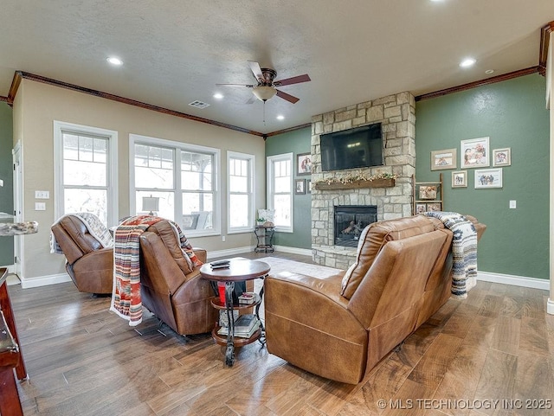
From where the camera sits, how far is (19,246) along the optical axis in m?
4.36

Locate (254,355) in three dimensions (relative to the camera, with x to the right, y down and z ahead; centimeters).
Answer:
(-17, 116, 219)

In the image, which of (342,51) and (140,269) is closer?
(140,269)

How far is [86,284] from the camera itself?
3.55 metres

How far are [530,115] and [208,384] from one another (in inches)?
201

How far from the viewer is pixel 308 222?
21.4ft

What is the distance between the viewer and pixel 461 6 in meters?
2.65

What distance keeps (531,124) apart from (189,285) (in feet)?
16.0

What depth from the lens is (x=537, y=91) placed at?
12.7ft

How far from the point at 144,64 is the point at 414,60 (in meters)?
3.53

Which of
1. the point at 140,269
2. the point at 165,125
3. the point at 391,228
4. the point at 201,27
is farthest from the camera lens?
the point at 165,125

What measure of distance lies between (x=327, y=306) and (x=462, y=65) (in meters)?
3.92

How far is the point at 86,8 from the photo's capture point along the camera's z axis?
267 cm

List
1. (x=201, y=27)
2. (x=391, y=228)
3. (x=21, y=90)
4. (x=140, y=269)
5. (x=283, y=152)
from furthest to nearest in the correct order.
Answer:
(x=283, y=152), (x=21, y=90), (x=201, y=27), (x=140, y=269), (x=391, y=228)

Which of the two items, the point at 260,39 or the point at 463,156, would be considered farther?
the point at 463,156

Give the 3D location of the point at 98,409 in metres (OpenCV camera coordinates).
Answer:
(-1.03, 1.16, 1.62)

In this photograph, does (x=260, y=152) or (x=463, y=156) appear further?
(x=260, y=152)

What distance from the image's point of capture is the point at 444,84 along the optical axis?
4.36m

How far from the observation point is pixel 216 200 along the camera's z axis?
6441 millimetres

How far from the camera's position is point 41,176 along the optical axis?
4117 mm

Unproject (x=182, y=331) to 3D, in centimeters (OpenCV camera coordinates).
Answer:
(-78, 101, 230)

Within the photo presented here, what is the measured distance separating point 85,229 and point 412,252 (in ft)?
13.1

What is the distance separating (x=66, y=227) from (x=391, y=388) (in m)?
3.95
